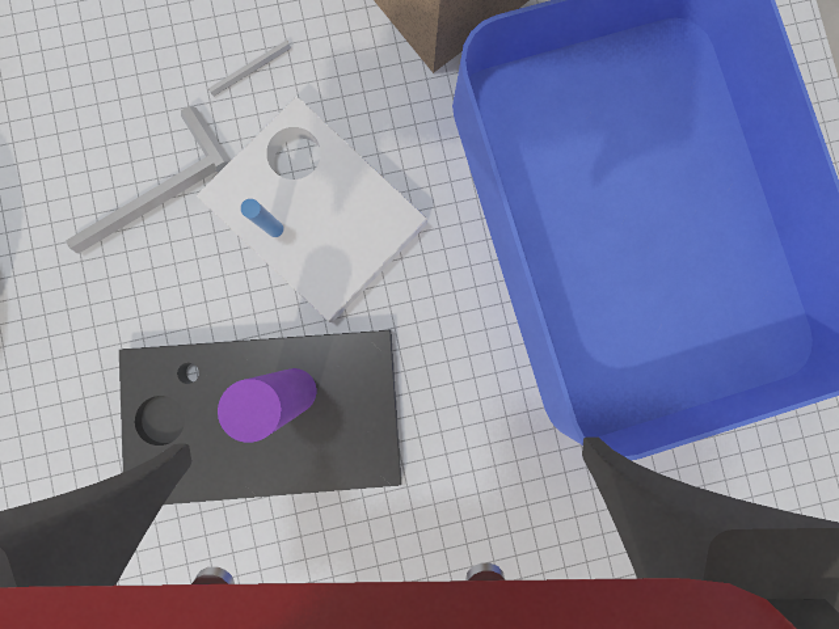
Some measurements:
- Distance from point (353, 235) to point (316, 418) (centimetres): 8.1
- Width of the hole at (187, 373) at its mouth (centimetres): 0.9
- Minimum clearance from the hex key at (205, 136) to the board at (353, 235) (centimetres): 0.4
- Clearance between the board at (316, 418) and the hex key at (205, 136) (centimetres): 4.8
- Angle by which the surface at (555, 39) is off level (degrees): 90
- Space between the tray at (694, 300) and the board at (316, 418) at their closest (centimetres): 5.7
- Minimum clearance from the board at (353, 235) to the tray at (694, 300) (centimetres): 2.7
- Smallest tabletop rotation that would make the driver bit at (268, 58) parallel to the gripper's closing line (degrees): 33
